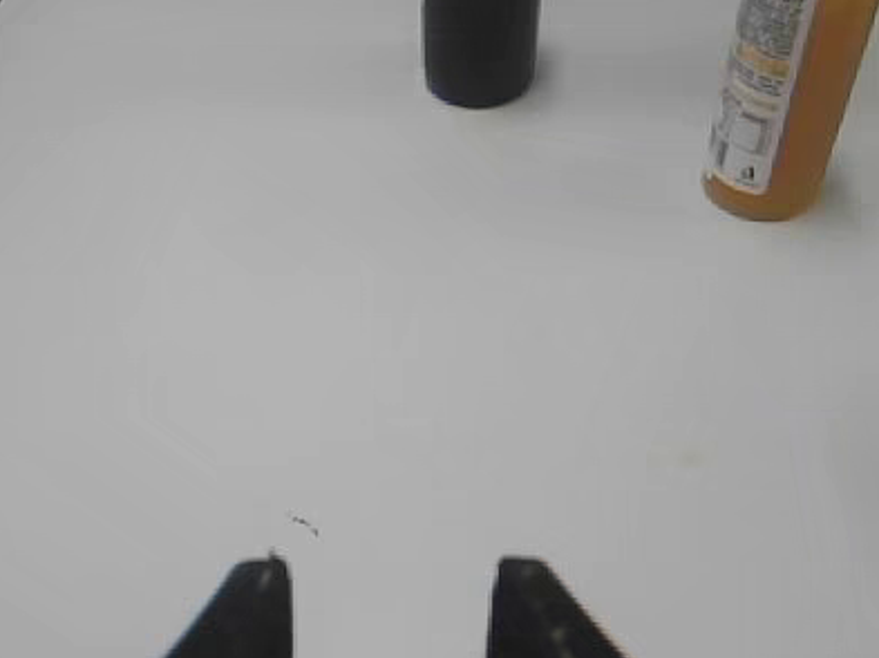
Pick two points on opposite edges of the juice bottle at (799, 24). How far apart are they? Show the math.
Actual size ≈ 5.2 cm
Edge pixels: (739, 6), (867, 46)
Size in pixels = sqrt((867 - 739)^2 + (46 - 6)^2) = 134 px
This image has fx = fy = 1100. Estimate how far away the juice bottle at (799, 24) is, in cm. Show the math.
Distance = focal length * actual size / size in pixels = 1100 * 5.2 / 134 = 42.7 cm
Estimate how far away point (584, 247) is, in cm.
50.4
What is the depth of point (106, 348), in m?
0.477
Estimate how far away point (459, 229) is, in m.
0.517
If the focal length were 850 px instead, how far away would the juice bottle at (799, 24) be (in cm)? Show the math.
Distance = focal length * actual size / size in pixels = 850 * 5.2 / 134 = 33.0 cm
